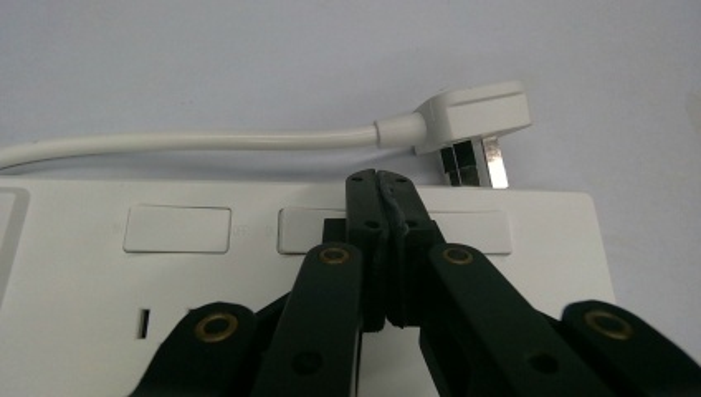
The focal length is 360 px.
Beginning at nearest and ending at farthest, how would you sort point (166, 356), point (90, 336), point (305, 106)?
1. point (166, 356)
2. point (90, 336)
3. point (305, 106)

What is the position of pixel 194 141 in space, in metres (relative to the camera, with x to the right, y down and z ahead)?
(-0.055, -0.020, 0.127)

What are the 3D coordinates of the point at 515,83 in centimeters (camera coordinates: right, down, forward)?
(5.5, -3.9, 12.0)

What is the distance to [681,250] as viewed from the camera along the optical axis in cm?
15.0

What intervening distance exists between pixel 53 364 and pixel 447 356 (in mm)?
101

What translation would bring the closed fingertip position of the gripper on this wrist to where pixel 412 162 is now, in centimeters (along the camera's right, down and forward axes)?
(1.6, -2.2, 3.4)

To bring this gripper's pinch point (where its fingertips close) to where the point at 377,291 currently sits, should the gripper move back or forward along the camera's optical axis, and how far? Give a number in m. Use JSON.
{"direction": "back", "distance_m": 0.033}

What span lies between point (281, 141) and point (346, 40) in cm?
6.7

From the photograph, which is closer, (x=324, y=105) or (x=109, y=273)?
(x=109, y=273)

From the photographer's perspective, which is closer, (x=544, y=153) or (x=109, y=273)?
(x=109, y=273)

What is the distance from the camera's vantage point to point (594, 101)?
0.546ft

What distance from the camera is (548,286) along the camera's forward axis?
113 mm

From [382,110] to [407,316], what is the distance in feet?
0.324

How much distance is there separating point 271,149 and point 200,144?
0.082 feet

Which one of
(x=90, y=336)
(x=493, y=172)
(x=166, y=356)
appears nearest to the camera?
(x=166, y=356)

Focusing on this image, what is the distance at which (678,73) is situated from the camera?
0.578ft

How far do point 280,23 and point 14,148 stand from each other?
0.112 metres

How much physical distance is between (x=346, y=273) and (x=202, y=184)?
2.57 inches

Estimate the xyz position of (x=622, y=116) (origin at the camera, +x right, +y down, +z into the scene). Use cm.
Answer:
(12.7, -3.8, 16.6)

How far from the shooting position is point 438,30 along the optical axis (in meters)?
0.169

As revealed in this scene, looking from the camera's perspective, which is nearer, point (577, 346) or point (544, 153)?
point (577, 346)

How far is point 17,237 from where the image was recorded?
0.101 meters

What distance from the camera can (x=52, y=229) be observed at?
10.3cm

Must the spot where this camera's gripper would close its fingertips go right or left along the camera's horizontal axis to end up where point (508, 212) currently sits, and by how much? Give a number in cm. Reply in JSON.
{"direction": "right", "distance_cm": 4.3}

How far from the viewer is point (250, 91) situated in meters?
0.150

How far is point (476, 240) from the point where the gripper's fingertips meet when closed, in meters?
0.031

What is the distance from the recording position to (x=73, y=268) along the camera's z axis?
0.101 metres
